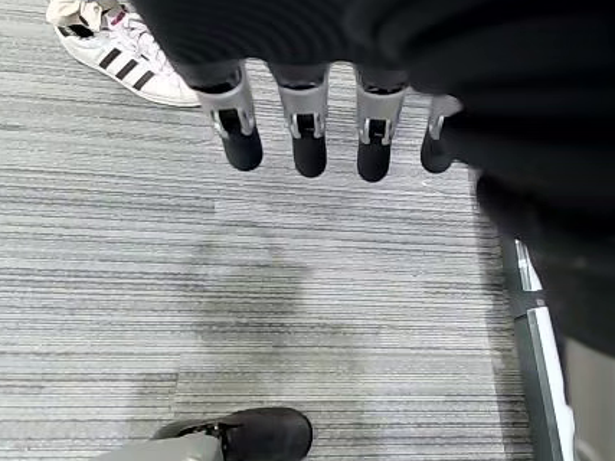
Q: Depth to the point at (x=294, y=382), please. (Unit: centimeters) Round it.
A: Approximately 60cm
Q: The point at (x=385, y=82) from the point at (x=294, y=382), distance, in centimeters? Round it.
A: Approximately 50cm
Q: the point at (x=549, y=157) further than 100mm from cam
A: Nope
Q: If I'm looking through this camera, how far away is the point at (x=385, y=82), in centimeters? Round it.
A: Approximately 19cm
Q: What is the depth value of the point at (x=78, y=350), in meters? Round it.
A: Approximately 0.61m
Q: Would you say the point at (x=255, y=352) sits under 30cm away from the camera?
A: Nope
